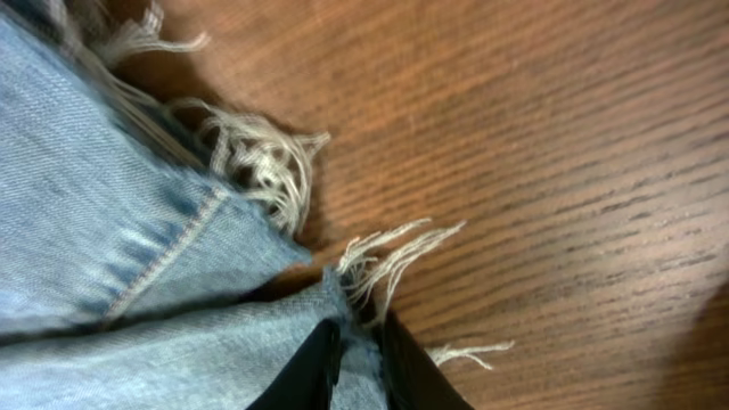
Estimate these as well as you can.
Along the viewing direction, how far away is the surface at (638, 97)?
A: 0.139 meters B: 0.037 meters C: 0.072 meters
=> C: 0.072 meters
In three-dimensional space, how far apart are the surface at (374, 124) and the surface at (93, 141)?
A: 0.057 meters B: 0.029 meters
=> A: 0.057 meters
Depth to the surface at (374, 124), please.
A: 0.035 meters B: 0.023 meters C: 0.078 meters D: 0.052 meters
=> C: 0.078 meters
I'd like the distance from the camera to the surface at (93, 141).
A: 0.035 meters B: 0.074 meters
=> B: 0.074 meters
distance camera the surface at (76, 72)
A: 0.044 meters B: 0.068 meters
=> B: 0.068 meters
In this picture, how far from the camera is the surface at (58, 256)?
A: 0.185 meters B: 0.088 meters
=> B: 0.088 meters
Estimate depth: the surface at (246, 283).
A: 0.048 meters B: 0.089 meters
=> B: 0.089 meters
Please verify whether the lens is less than 0.2 meters from the surface at (442, 160).
A: No B: Yes
=> B: Yes
